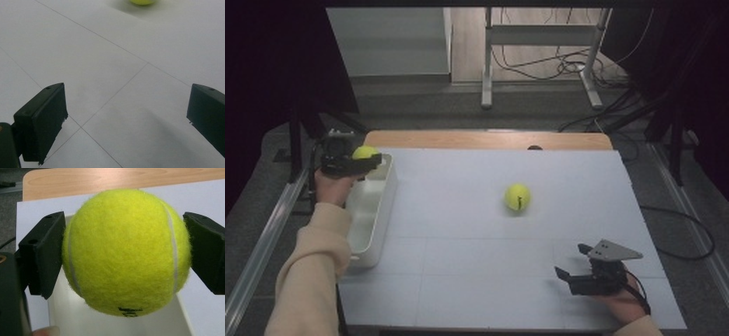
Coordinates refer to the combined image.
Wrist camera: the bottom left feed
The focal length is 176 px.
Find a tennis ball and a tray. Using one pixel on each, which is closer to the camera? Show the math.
Tennis ball: pixel (125, 251), depth ≈ 6.1 cm
Tray: pixel (63, 312), depth ≈ 19.7 cm
Depths: 6.1 < 19.7
Closer to the camera: tennis ball
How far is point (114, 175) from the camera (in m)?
0.36
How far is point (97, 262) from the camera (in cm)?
6.3
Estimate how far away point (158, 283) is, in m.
0.07
